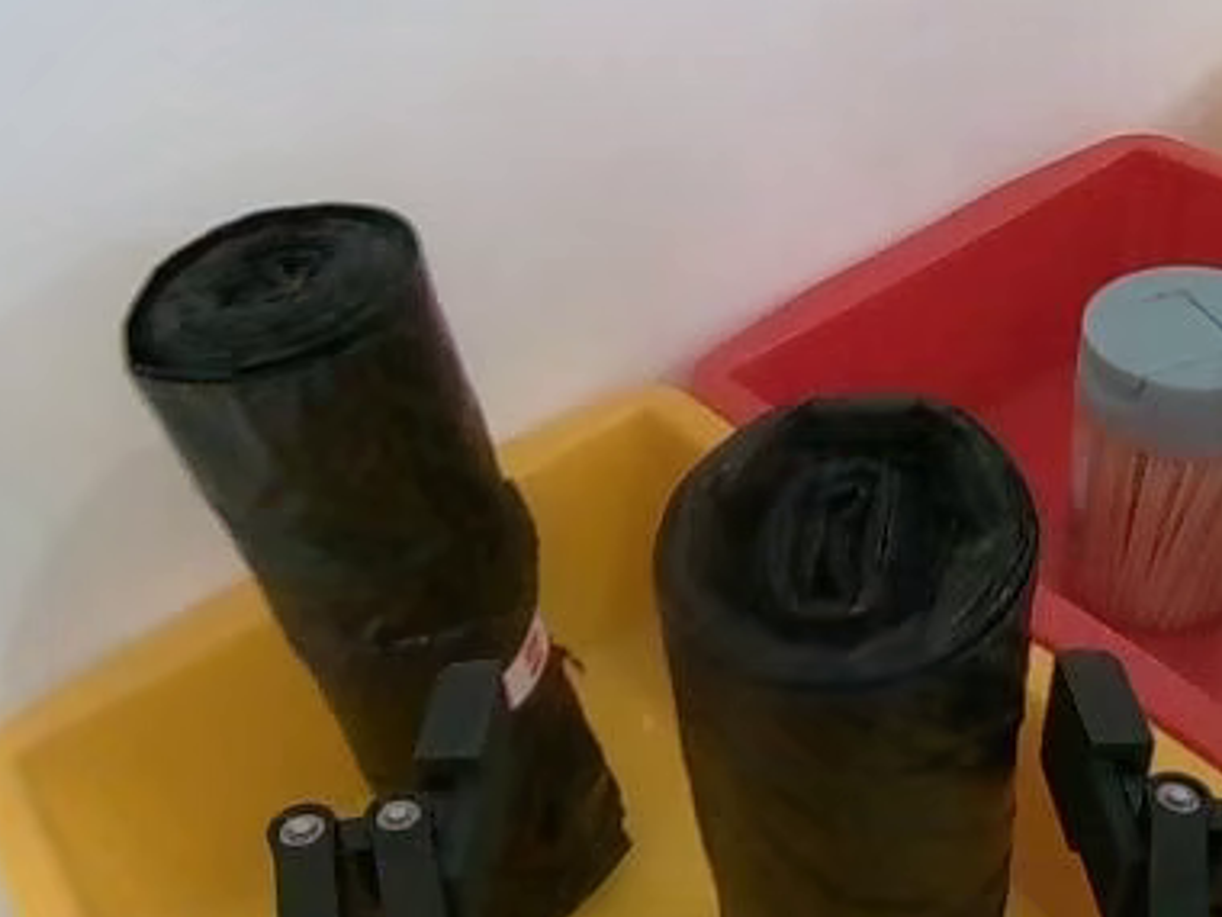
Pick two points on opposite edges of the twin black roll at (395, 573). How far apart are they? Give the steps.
Real size ≈ 4.5 cm
Endpoints: (276, 623), (532, 517)
Size in the image = sqrt((532 - 276)^2 + (623 - 517)^2) = 277 px
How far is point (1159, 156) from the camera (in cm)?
37.2
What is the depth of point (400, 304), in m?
0.181
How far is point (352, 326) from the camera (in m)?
0.175
